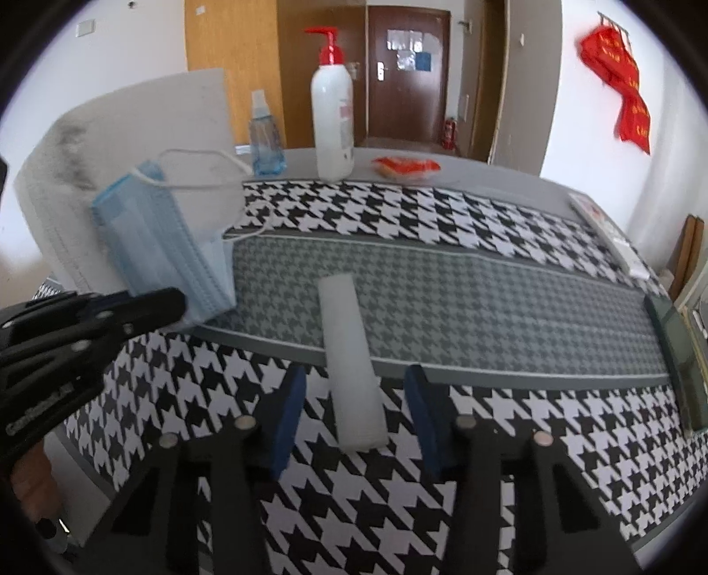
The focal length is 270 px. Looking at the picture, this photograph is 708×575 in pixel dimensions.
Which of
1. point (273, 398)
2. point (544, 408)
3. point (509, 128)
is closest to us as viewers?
point (273, 398)

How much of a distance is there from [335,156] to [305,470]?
30.3cm

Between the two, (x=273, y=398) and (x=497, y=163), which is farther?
(x=497, y=163)

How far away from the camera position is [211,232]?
0.692ft

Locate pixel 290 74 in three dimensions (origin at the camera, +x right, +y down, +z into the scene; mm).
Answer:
(-337, -1174, 1012)

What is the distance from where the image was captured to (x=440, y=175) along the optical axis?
32.5 cm

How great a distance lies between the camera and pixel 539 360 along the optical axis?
0.14 meters

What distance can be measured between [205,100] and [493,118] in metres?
2.69

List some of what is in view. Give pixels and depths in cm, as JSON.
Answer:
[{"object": "white foam stick", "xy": [352, 354], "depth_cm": 13.5}]

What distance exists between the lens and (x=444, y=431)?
0.07 m

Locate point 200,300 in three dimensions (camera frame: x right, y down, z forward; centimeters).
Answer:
(-8.4, 0.0, 13.1)

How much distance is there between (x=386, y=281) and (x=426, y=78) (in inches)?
146.99

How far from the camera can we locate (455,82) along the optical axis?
2.42m

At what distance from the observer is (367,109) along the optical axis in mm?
2956

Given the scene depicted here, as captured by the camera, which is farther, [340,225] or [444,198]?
[444,198]

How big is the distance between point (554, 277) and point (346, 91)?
0.28 m

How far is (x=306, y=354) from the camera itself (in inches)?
5.75

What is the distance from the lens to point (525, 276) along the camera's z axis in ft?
0.62
